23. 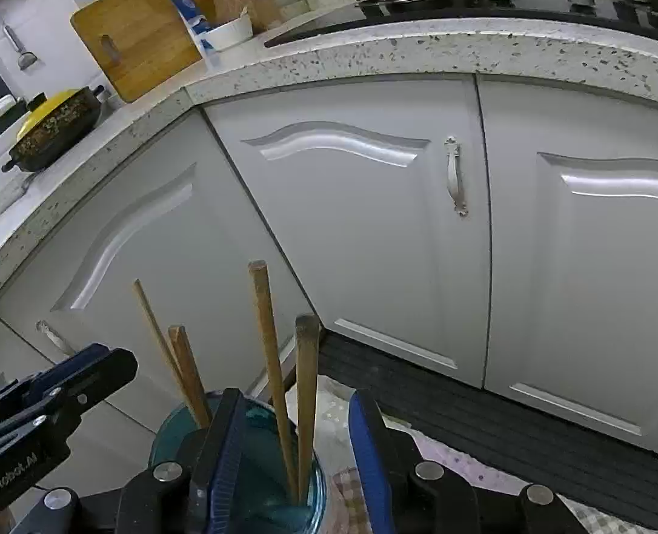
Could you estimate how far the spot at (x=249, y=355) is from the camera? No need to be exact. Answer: 32 inches
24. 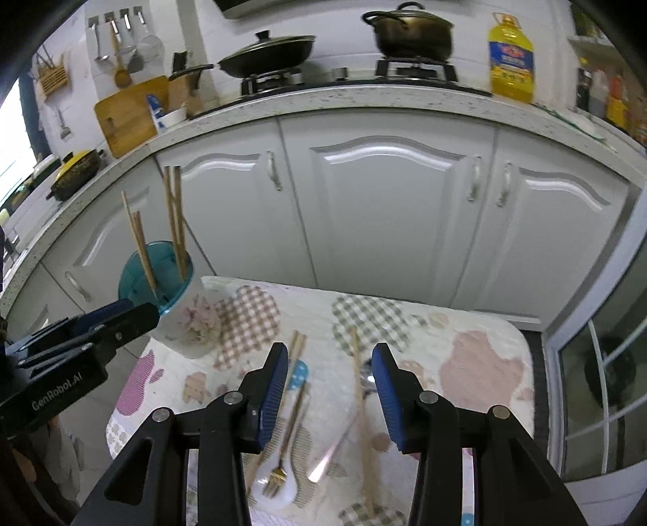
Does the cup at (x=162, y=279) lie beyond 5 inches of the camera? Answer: yes
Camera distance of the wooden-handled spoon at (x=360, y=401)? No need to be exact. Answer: 10 inches
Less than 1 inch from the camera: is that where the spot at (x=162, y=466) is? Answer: no
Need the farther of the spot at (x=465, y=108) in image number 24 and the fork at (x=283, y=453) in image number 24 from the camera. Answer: the spot at (x=465, y=108) in image number 24
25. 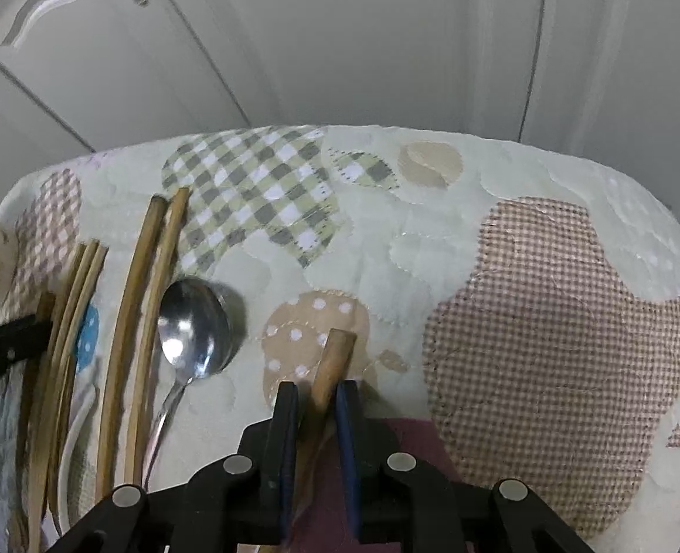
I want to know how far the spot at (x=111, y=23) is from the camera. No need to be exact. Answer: 14 inches
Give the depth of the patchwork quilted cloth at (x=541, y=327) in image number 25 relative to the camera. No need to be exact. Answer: 5 inches
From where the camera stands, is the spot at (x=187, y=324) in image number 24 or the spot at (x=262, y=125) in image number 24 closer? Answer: the spot at (x=187, y=324) in image number 24
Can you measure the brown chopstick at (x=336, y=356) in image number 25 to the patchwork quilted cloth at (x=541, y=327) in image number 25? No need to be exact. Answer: 3 inches
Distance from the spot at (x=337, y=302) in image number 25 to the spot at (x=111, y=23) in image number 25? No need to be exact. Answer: 22 inches
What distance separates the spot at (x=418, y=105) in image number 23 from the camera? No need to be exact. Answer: 15 inches
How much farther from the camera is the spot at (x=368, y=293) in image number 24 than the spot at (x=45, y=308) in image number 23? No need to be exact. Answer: 15 inches
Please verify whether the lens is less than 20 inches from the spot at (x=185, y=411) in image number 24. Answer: yes
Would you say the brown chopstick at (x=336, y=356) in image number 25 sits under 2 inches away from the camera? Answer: no
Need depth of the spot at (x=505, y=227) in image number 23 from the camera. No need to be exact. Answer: 17 inches
